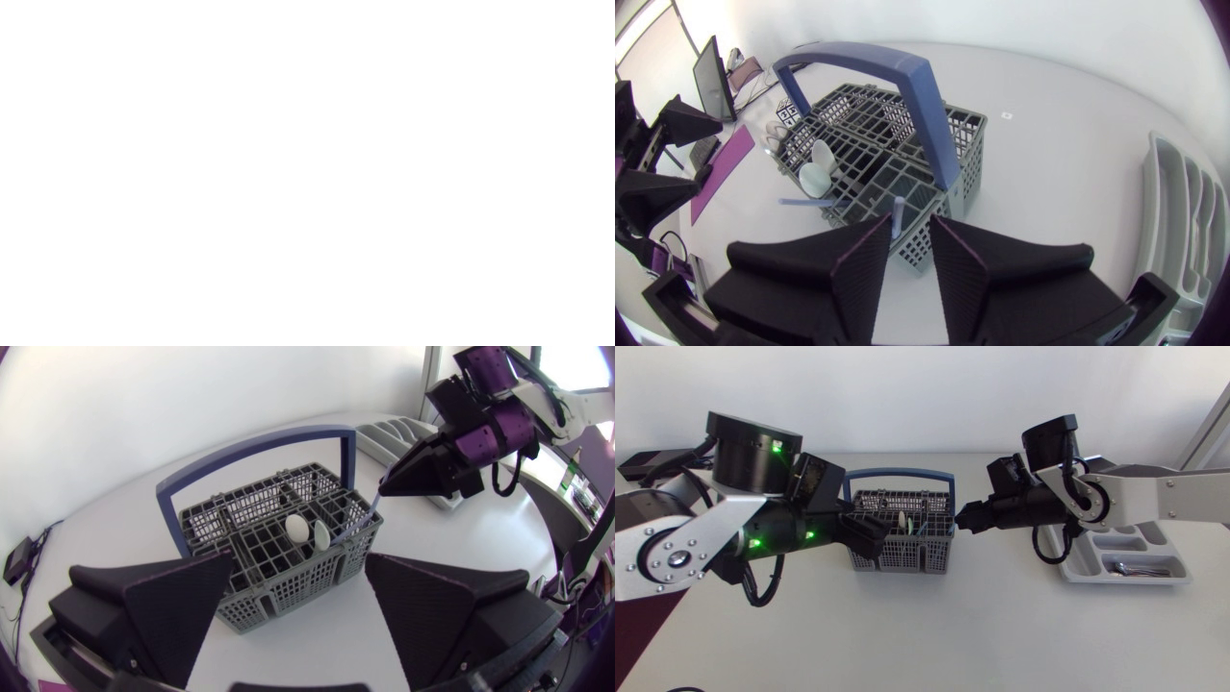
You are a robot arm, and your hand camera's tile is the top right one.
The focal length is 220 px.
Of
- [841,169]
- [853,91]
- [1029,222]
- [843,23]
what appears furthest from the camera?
[843,23]

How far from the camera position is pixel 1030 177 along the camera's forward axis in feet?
0.872

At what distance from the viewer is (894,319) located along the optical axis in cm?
19.6

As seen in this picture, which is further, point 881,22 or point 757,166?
point 881,22

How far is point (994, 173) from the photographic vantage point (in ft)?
0.935

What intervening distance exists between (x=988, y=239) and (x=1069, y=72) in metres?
0.531

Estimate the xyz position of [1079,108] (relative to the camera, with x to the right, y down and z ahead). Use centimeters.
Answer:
(31.5, -10.2, 31.8)

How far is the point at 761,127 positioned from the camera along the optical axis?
56.0 cm

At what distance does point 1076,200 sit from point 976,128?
18.3cm

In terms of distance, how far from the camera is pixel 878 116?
22.0cm

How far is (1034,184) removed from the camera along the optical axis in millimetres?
259

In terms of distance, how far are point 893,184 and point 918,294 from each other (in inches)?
5.72

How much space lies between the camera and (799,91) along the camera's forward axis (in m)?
0.236

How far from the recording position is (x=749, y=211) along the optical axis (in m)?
0.348

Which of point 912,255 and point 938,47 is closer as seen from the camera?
point 912,255

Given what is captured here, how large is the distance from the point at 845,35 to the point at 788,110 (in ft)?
1.777

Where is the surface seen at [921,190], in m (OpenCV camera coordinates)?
(0.006, 0.020, 0.155)

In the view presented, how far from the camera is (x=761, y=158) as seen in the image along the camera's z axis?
0.452 metres

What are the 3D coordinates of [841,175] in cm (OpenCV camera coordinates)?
(-6.3, 1.2, 18.3)

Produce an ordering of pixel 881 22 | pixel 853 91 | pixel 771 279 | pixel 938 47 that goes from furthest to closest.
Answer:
pixel 881 22, pixel 938 47, pixel 853 91, pixel 771 279

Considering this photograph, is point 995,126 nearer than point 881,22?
Yes

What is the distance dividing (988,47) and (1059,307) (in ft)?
2.070

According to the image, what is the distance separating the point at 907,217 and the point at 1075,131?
0.324 m
